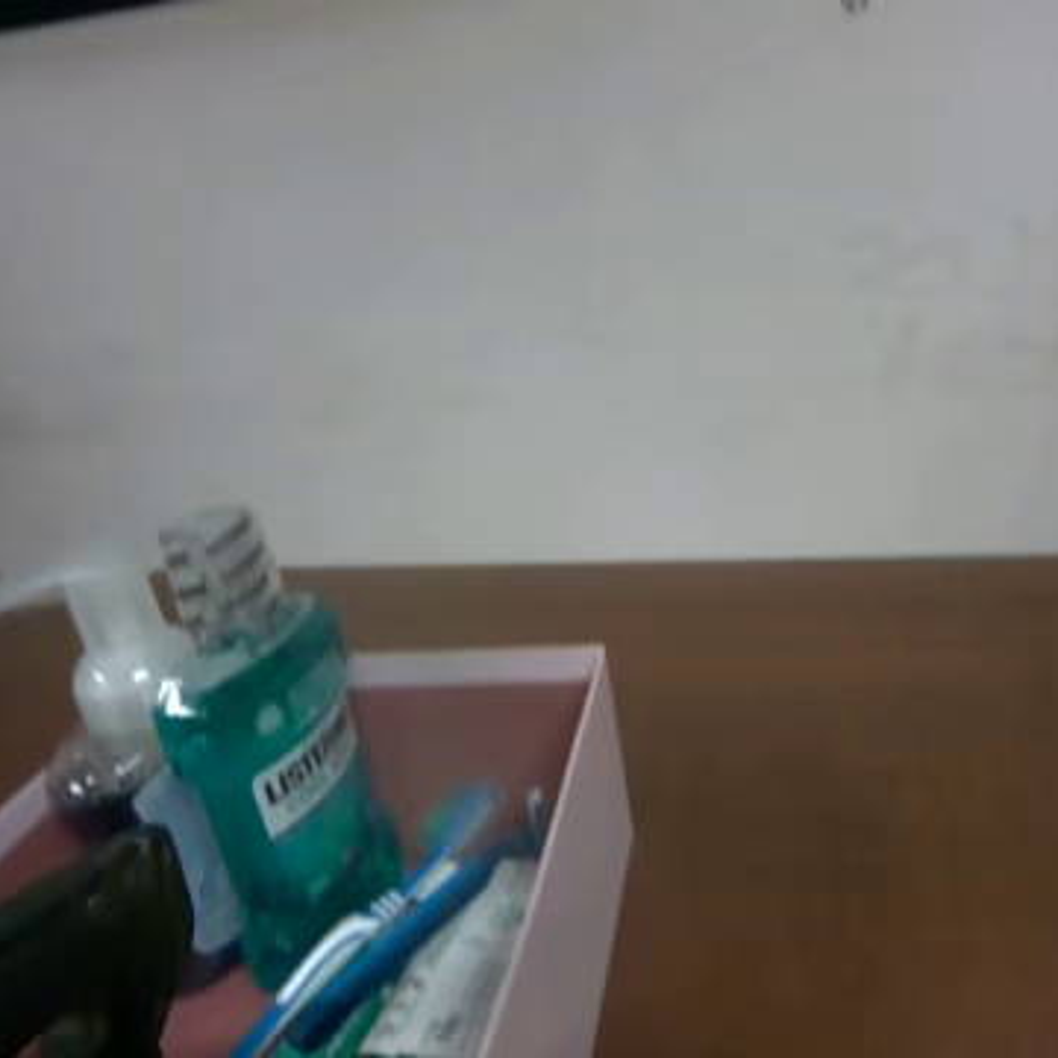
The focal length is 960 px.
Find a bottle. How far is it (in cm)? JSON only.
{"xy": [251, 715], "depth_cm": 30.8}
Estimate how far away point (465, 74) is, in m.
0.572
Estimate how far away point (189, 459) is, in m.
0.715
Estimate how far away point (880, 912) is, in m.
0.355
